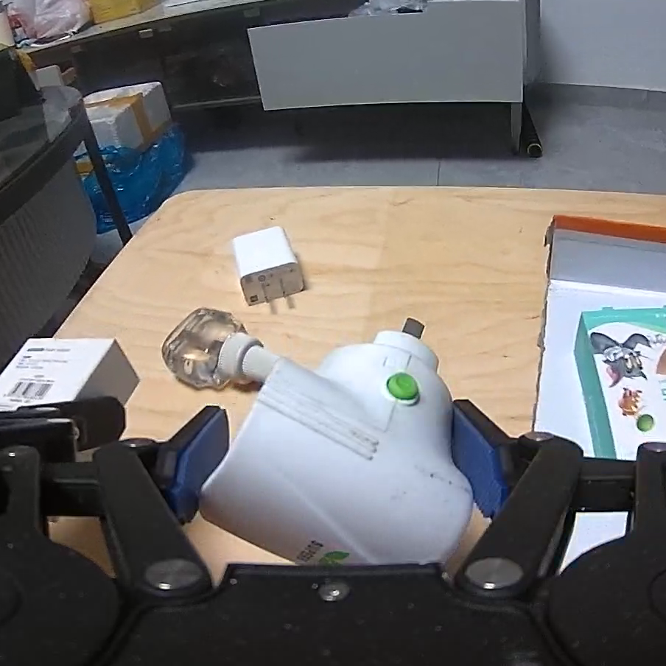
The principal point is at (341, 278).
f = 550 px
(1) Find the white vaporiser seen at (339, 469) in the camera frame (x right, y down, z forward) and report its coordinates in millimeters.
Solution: (1, 35, 101)
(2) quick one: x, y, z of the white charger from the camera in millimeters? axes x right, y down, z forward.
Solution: (-43, -13, 353)
